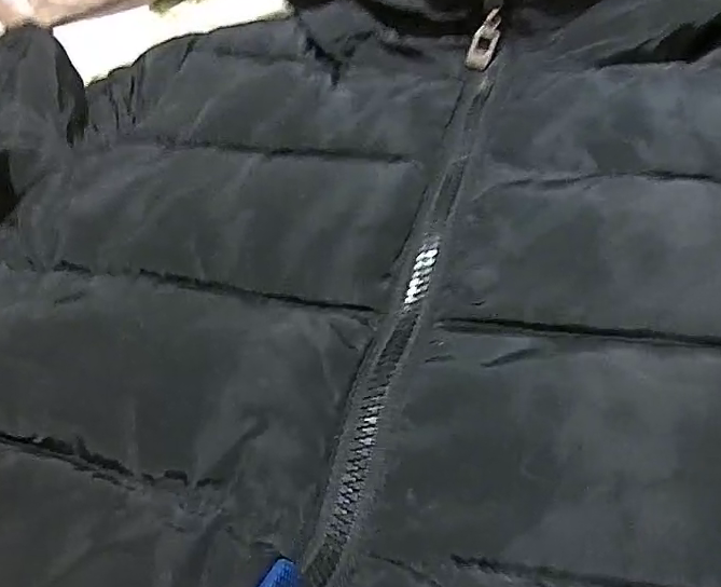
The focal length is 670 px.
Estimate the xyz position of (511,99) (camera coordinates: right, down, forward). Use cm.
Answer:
(5.1, -7.1, 22.9)

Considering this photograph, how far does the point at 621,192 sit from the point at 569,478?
95mm

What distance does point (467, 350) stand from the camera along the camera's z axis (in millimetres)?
168

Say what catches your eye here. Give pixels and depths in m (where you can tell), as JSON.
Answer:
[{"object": "black hooded puffer jacket", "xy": [551, 360], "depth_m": 0.164}, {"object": "zipper", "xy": [378, 386]}]

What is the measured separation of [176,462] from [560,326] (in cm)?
11.9

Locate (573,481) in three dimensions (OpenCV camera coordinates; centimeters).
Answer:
(5.0, 4.5, 14.9)

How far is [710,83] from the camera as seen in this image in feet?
0.749

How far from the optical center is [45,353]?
23.7 centimetres

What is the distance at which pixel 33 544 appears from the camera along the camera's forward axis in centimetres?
20.0

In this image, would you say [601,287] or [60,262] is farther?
[60,262]

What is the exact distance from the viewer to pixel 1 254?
11.25 inches

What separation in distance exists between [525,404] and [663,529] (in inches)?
1.85

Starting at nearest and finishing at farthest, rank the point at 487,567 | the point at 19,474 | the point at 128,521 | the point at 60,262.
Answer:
1. the point at 487,567
2. the point at 128,521
3. the point at 19,474
4. the point at 60,262

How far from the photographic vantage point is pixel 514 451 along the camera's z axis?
0.154 meters

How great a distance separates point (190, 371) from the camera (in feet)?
0.679

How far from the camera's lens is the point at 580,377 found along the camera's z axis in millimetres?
161

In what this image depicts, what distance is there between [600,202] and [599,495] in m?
0.092

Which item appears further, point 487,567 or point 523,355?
point 523,355
